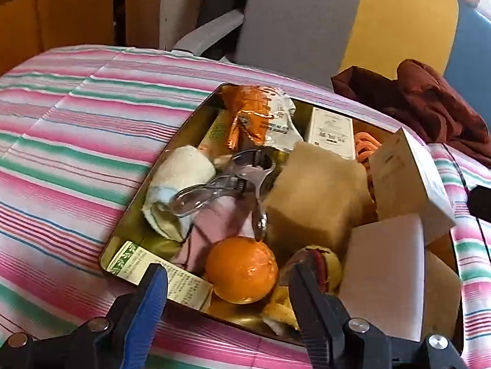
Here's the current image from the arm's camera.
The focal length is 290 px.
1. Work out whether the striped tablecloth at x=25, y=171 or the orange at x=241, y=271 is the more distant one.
The striped tablecloth.
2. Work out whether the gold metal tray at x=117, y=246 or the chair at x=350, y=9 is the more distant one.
The chair.
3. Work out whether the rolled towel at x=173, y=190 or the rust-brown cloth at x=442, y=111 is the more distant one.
The rust-brown cloth.
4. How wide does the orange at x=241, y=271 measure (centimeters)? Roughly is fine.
4 cm.
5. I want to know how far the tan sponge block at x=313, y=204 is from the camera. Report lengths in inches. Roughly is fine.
8 in.
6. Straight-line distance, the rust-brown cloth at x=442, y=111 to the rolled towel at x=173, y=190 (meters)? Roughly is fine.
0.51 m.
